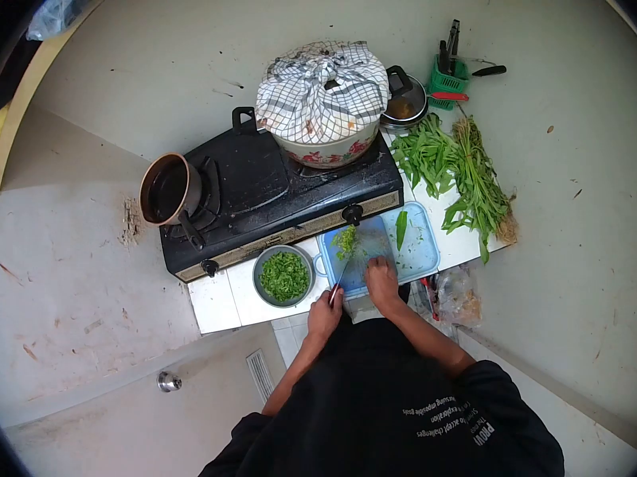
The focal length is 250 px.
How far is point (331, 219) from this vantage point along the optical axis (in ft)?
1.999

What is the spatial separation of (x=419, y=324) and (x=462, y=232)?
0.336 meters

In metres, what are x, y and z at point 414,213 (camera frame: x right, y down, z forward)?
(0.269, -0.072, 0.648)

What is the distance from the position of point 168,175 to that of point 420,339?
31.25 inches

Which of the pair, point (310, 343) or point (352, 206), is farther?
point (352, 206)

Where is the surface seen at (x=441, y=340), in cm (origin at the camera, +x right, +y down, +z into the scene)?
(23.1, 19.3, 39.2)

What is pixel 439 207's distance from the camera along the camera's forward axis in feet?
2.120

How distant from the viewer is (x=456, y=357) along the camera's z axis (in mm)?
350

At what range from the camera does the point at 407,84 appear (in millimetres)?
395

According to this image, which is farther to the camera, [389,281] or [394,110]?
[394,110]

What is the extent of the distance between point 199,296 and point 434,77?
3.385ft

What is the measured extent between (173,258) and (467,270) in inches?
46.88

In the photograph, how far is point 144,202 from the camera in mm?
551

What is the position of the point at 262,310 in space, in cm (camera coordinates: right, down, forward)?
(-16.9, 21.3, 70.1)

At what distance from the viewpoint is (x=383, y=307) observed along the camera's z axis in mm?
507

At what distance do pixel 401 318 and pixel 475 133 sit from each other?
0.641 meters

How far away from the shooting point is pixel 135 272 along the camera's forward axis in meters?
0.535

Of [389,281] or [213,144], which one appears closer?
[389,281]

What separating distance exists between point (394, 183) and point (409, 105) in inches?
12.13

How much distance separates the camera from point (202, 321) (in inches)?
28.93

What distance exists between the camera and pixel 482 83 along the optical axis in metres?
0.475
